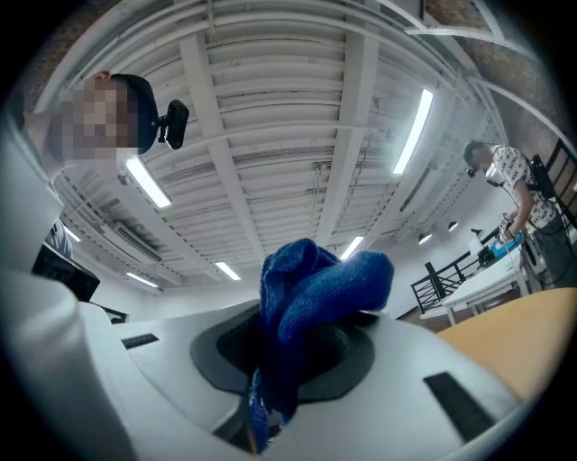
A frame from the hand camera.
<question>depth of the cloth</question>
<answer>The cloth lies at roughly 0.3 feet from the camera.</answer>
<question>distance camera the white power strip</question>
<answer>I don't see the white power strip anywhere in the frame.</answer>
